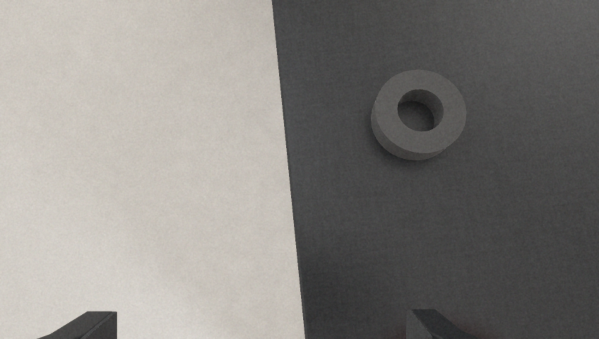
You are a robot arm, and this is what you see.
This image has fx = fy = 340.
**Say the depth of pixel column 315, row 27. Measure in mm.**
277 mm

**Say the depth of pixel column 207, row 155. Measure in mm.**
1204 mm

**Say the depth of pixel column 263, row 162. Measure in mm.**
1189 mm

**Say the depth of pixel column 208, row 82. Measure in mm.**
1271 mm

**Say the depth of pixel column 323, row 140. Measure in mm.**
254 mm

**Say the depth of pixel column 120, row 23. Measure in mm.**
1350 mm

